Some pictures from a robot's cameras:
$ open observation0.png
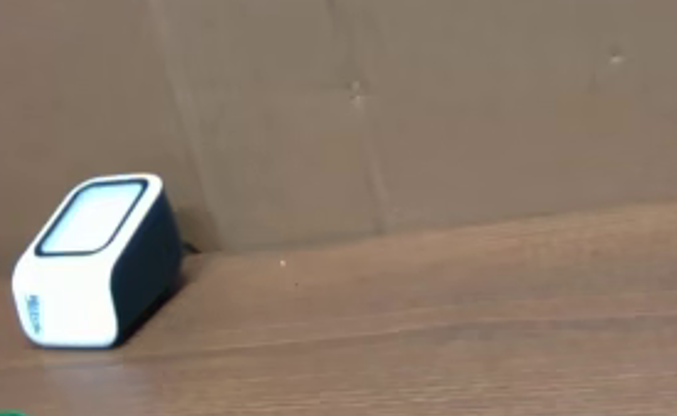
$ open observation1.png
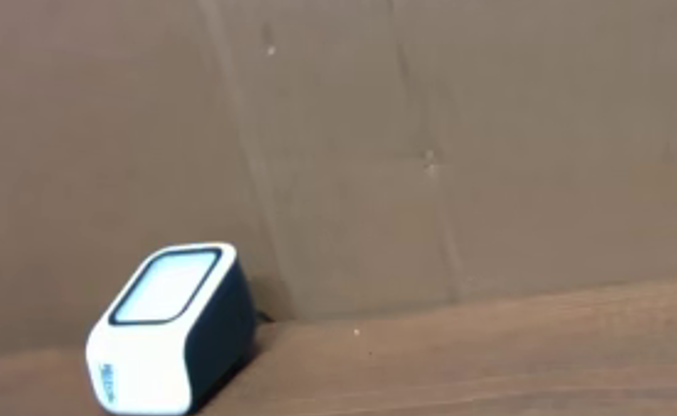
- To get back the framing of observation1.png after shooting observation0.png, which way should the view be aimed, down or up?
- up
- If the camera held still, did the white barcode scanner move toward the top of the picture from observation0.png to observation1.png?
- no
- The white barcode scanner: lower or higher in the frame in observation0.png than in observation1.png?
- higher
